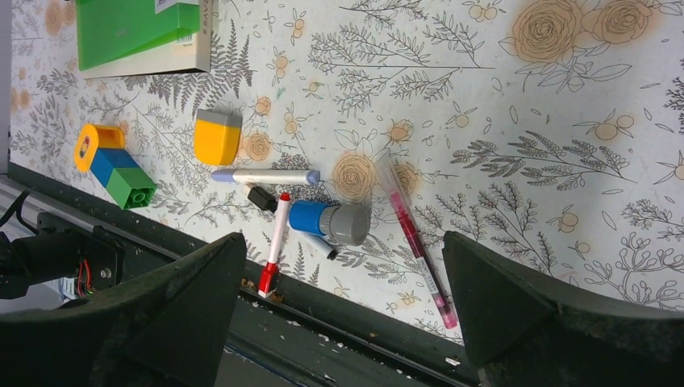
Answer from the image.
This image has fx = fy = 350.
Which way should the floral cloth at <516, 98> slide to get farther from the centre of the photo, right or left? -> right
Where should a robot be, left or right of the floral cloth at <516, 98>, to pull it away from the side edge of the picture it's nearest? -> left
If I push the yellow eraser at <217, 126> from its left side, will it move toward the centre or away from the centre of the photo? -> toward the centre
